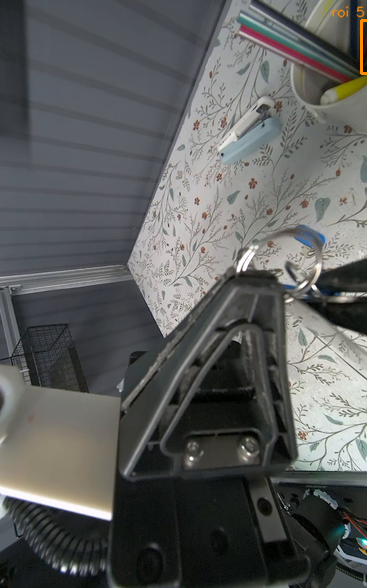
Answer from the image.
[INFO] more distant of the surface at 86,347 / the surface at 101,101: The surface at 86,347.
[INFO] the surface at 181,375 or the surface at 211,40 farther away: The surface at 211,40.
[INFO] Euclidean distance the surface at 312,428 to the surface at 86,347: 586 mm.
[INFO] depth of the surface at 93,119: 466 mm.
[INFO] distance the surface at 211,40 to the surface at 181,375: 596 mm.
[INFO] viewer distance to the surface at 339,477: 379 mm.
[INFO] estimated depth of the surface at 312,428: 403 mm.
